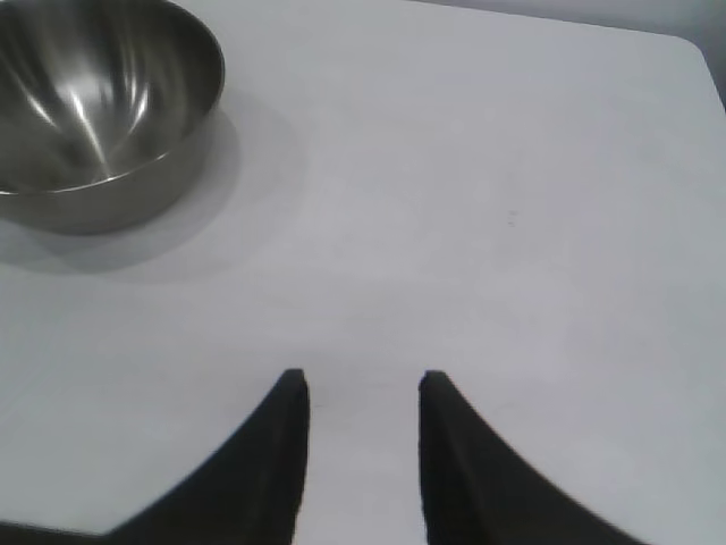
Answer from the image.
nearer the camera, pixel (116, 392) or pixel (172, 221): pixel (116, 392)
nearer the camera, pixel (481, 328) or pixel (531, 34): pixel (481, 328)
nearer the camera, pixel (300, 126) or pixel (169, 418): pixel (169, 418)
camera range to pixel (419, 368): 35.9 cm
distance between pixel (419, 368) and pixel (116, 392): 17.8 cm
